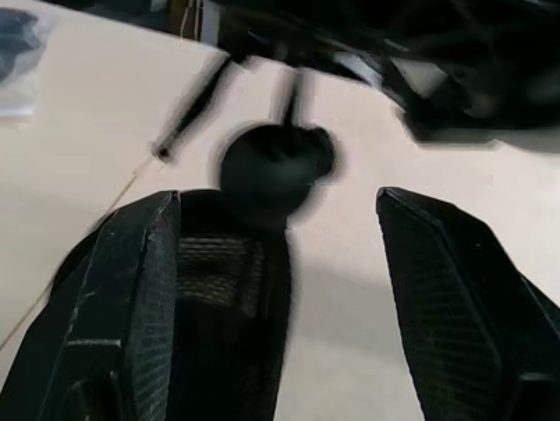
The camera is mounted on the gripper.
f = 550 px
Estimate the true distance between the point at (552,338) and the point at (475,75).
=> Roughly 5.2 centimeters
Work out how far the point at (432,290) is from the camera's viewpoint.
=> Roughly 7.9 centimeters
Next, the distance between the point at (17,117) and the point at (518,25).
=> Roughly 44.1 centimeters
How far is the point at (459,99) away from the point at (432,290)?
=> Roughly 5.9 centimeters
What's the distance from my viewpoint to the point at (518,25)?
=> Roughly 9.0 centimeters
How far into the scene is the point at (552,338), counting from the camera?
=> Roughly 6.6 centimeters
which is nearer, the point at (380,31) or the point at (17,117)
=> The point at (380,31)
